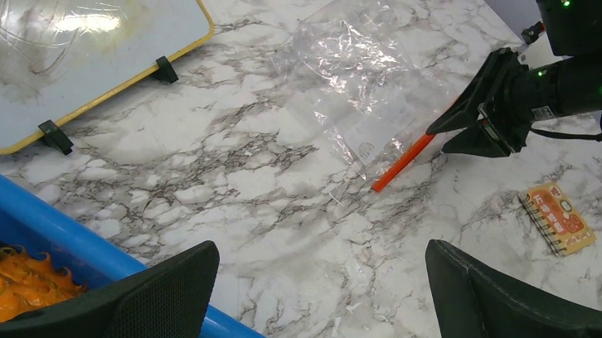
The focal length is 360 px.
Horizontally, the orange pineapple toy located at (26, 286) is offset from the gripper to the left.
